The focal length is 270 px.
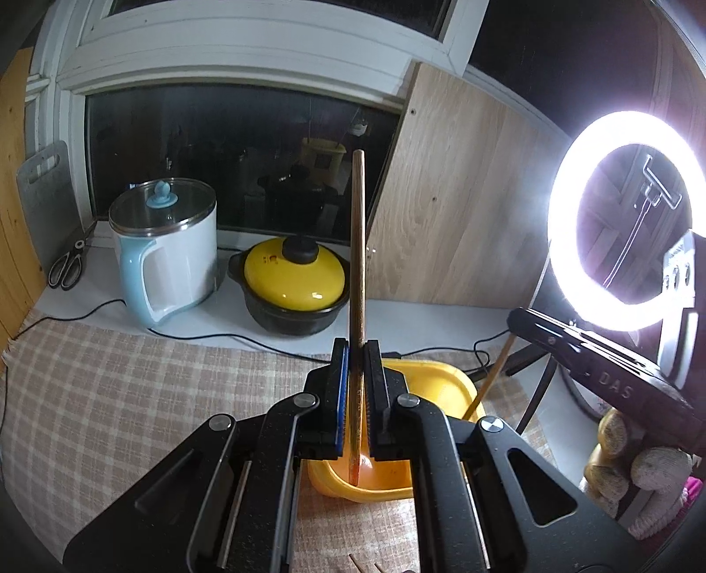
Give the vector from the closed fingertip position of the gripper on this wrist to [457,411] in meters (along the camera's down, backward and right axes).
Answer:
(0.087, -0.084, 0.095)

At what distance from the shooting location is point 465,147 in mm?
367

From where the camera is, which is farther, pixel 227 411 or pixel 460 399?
pixel 227 411

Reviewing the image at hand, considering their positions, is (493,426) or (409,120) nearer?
(493,426)

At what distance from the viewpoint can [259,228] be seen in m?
0.51

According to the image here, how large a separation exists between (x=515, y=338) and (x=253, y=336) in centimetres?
32.4

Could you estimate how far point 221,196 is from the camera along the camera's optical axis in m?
0.45

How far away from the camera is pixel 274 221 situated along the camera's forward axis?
0.51 metres

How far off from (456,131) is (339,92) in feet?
0.61

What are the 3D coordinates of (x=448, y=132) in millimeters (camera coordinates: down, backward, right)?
(-221, -350, 144)

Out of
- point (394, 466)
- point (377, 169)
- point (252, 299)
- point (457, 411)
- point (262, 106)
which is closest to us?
point (457, 411)

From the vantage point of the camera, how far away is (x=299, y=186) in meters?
0.47

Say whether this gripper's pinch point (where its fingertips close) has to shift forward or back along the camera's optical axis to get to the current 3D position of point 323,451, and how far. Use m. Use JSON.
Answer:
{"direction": "back", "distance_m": 0.066}

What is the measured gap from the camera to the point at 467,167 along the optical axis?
38.6cm

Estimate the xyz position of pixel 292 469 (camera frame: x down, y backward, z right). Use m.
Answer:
(0.046, -0.052, -0.015)

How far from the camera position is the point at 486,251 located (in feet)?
1.60

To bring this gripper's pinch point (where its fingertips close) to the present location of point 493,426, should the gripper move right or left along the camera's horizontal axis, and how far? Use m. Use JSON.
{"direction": "right", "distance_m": 0.040}

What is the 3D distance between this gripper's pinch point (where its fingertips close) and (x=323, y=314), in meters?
0.22

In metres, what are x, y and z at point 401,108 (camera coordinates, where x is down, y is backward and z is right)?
(-0.267, -0.361, 0.074)

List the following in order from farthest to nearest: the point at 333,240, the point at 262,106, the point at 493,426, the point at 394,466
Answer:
1. the point at 333,240
2. the point at 262,106
3. the point at 394,466
4. the point at 493,426

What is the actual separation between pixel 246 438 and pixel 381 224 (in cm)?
38.3

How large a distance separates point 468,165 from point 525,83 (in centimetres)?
26.9

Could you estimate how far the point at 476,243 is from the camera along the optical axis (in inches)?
18.61

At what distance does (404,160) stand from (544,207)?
13.44 inches

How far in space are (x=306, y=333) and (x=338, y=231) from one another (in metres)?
0.24

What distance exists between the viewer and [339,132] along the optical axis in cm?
41.7

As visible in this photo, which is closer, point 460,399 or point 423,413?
point 423,413
